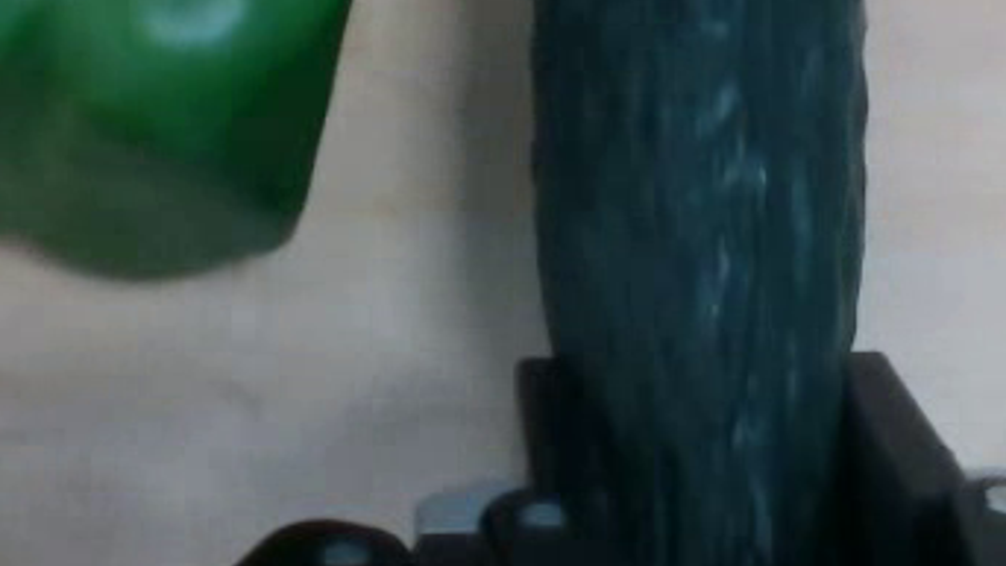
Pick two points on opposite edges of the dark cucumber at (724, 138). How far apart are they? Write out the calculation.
Physical span ≈ 3.3 cm
Endpoints: (534, 145), (859, 134)
Span in the image = √((859 − 534)² + (145 − 134)²) = 325 px
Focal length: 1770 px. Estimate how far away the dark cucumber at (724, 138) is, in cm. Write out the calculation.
Distance = focal length × physical span ÷ span in the image = 1770 × 3.3 ÷ 325 = 18.0 cm
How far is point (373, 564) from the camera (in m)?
0.143
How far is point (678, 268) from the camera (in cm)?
17.1
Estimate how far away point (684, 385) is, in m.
0.171
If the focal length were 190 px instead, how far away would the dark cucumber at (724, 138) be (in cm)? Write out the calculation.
Distance = focal length × physical span ÷ span in the image = 190 × 3.3 ÷ 325 = 1.9 cm
